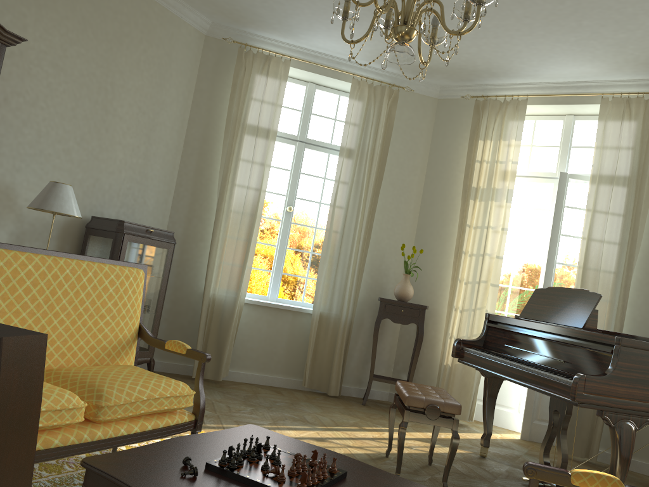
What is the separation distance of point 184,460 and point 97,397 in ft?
2.30

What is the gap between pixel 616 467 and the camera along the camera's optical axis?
127 inches

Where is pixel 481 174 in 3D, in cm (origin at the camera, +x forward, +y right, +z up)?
(595, 167, 74)

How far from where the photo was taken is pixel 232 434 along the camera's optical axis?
228 centimetres

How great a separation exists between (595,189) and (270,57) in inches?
137

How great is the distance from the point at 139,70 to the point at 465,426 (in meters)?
4.68

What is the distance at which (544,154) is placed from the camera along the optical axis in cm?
612

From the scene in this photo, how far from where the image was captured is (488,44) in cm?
520

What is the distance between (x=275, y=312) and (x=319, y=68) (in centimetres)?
270

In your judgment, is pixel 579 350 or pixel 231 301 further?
pixel 231 301

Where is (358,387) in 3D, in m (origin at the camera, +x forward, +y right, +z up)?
(6.18, 0.37, -1.58)

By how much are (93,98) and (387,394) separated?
4217mm

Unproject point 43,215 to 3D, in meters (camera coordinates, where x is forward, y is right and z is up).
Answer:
(4.58, -2.29, 0.23)

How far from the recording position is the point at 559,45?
500 cm

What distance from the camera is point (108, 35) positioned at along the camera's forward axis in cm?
490

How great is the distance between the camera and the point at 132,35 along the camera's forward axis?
16.8 ft

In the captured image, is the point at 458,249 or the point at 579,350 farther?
the point at 458,249

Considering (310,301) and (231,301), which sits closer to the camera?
(231,301)

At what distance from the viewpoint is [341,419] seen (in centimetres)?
500

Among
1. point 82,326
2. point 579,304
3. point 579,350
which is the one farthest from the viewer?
point 579,304

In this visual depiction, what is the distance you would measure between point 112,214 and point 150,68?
1.43m

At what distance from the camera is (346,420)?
502 centimetres

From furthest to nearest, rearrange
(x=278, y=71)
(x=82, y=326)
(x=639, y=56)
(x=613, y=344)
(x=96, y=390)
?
(x=278, y=71) > (x=639, y=56) > (x=613, y=344) > (x=82, y=326) > (x=96, y=390)
